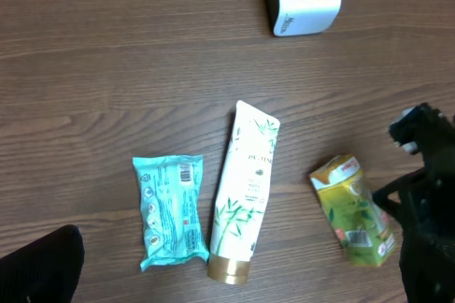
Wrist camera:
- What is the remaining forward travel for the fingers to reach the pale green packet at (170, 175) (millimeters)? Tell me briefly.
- 236 mm more.
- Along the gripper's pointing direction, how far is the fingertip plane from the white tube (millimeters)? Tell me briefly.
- Close to 224 mm.
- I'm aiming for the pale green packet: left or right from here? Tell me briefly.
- Left for the pale green packet.
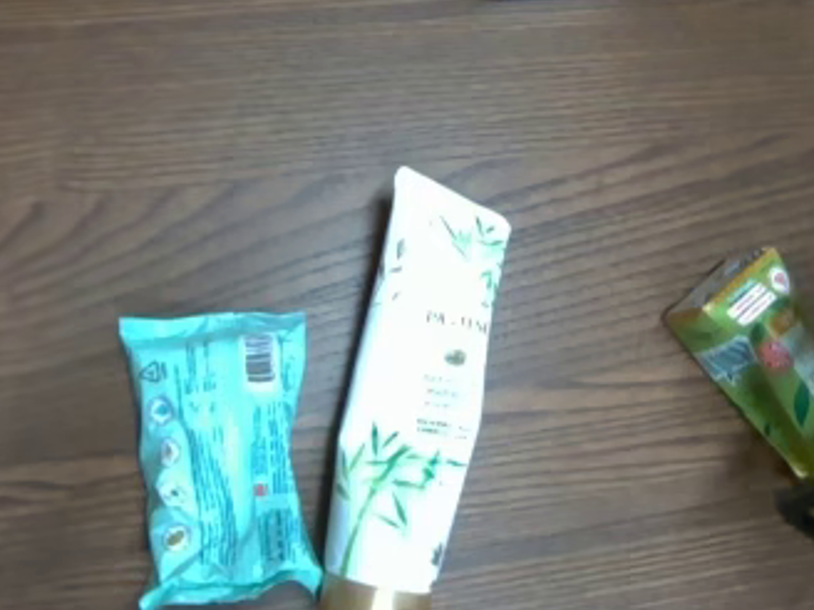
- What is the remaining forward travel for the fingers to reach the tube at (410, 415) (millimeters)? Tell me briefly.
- 223 mm more.
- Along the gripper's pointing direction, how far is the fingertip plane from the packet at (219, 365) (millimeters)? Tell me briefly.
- Close to 238 mm.
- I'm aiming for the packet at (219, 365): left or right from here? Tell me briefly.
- Left for the packet at (219, 365).
